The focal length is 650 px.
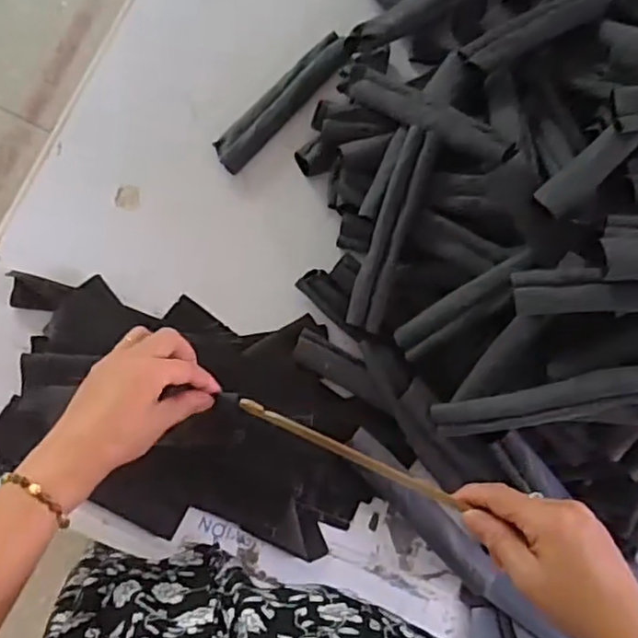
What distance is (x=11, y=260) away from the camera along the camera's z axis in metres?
0.605

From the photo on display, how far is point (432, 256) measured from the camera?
1.972 feet

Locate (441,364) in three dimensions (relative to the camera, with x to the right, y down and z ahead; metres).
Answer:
(0.115, 0.042, 0.607)

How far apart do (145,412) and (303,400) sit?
19.6 cm

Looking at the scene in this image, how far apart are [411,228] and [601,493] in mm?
312

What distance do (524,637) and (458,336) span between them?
0.307 metres

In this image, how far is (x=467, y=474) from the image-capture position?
0.606m

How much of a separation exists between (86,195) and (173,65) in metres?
0.164

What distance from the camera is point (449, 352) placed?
0.603 meters

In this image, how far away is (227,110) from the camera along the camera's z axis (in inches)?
26.53

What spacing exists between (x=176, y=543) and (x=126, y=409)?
0.194 m

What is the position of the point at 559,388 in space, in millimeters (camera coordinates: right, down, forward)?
(199, 57, 535)

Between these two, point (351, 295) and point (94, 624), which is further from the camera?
point (351, 295)

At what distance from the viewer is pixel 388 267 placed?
2.000 feet

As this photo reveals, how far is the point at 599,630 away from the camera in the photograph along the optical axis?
385mm

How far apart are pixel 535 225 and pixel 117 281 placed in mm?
387

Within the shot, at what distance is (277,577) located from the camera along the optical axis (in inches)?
23.99

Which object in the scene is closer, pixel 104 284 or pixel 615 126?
pixel 615 126

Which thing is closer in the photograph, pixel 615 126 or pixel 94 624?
pixel 94 624

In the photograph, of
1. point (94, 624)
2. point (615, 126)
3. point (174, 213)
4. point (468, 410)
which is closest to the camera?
point (94, 624)

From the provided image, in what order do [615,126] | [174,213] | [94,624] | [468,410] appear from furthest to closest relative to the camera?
1. [174,213]
2. [468,410]
3. [615,126]
4. [94,624]

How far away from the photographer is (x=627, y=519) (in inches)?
23.66

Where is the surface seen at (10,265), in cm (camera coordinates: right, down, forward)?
(-28.7, -5.0, 60.4)
